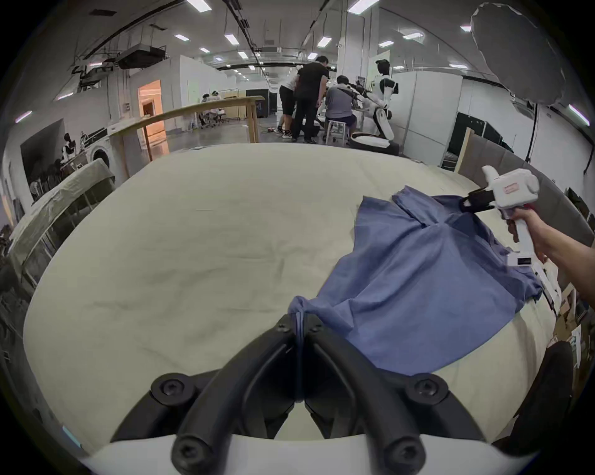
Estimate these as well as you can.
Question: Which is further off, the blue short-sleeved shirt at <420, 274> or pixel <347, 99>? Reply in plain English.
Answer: Pixel <347, 99> sits farther back.

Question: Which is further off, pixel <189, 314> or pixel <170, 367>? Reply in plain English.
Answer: Pixel <189, 314> sits farther back.

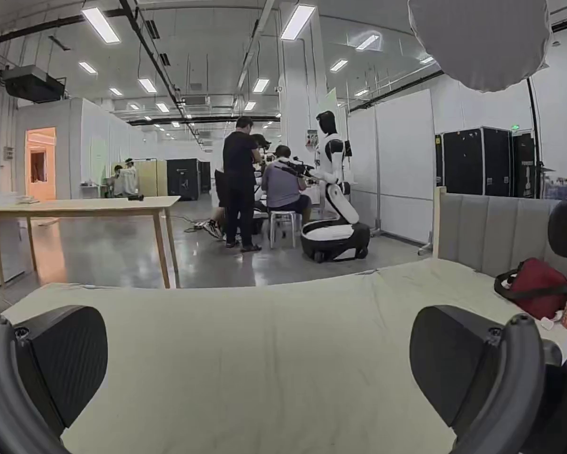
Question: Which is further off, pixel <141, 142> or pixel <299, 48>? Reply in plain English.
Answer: Pixel <141, 142> sits farther back.

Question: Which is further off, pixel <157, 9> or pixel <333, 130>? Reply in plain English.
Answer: Pixel <157, 9> sits farther back.

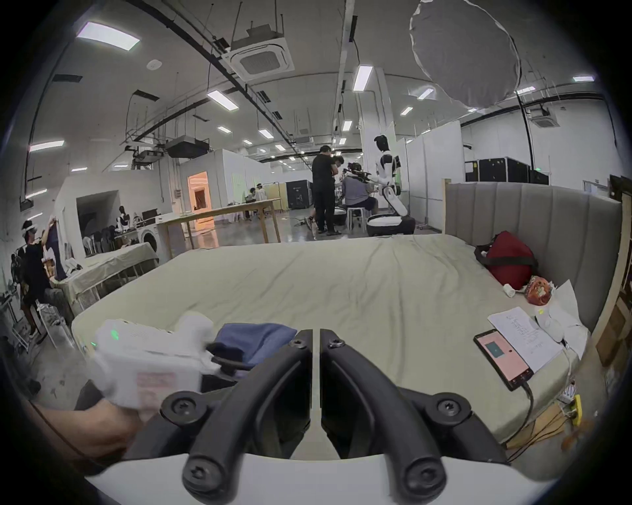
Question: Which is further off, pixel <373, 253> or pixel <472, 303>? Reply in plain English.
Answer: Pixel <373, 253> sits farther back.

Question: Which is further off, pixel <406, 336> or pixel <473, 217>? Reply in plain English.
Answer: Pixel <473, 217> sits farther back.

